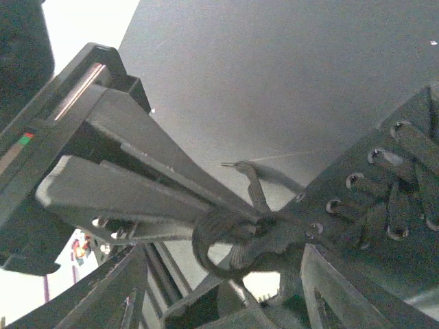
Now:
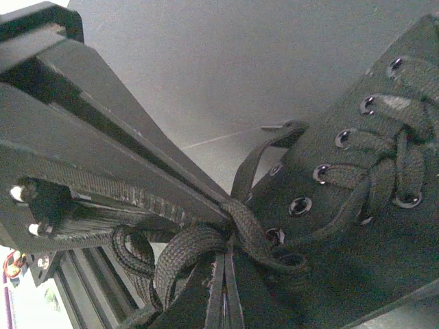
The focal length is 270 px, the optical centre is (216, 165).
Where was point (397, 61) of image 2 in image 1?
[398, 125]
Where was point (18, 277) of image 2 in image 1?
[83, 257]
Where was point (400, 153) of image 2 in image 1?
[391, 199]
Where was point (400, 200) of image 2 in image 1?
[391, 234]
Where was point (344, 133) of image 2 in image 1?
[353, 177]
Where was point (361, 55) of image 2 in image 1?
[382, 101]
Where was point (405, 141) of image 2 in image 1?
[396, 190]
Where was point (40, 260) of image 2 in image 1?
[103, 246]
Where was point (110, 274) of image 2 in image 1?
[159, 264]
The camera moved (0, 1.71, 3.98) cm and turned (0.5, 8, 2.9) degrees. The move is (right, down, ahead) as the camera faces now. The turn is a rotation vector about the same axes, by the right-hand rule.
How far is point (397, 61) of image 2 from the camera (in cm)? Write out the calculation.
In image 1: (398, 125)
Lens distortion: small
Corrected for the turn = (398, 125) rotated by (-0.5, -8, -2.9) degrees = (345, 123)
Shift in y = 123 - 61 = 62 px
Pixels from centre = 123 - 165 = -42 px
Depth = (focal length * move down - pixels from centre * move ahead) / shift = (270 * 1.71 - (-42) * 3.98) / 62 = (461.7 - (-167.16)) / 62 = 628.86 / 62 = 10.1 cm
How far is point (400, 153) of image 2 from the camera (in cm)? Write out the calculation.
In image 1: (391, 199)
Lens distortion: small
Corrected for the turn = (391, 199) rotated by (-0.5, -8, -2.9) degrees = (343, 191)
Shift in x = 343 - 400 = -57 px
Pixels from centre = 343 - 216 = 127 px
Depth = (focal length * move right - pixels from centre * move ahead) / shift = (270 * 0 - 127 * 3.98) / (-57) = (0 - 505.46) / (-57) = -505.46 / (-57) = 8.9 cm
